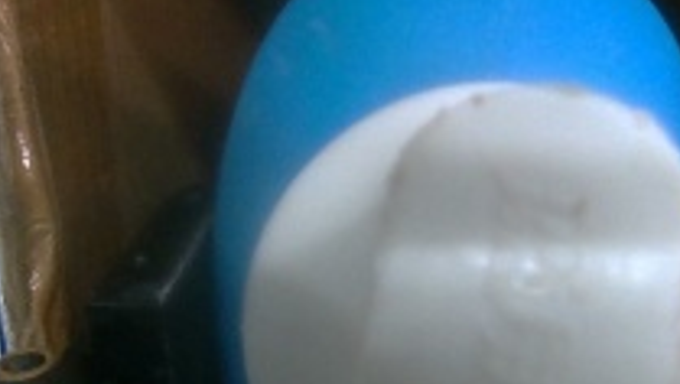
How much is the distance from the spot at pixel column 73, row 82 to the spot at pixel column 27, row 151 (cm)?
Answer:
1.5 cm
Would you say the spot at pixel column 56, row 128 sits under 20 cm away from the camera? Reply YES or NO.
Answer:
YES
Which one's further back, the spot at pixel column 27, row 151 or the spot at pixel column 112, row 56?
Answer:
the spot at pixel column 112, row 56
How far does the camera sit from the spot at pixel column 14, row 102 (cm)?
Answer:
7.8 cm
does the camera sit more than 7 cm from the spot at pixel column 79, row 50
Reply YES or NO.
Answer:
YES
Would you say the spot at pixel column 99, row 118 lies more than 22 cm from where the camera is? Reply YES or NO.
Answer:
NO
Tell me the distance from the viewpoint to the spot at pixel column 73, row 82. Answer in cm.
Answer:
9.1 cm
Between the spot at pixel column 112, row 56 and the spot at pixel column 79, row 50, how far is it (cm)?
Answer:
1.0 cm
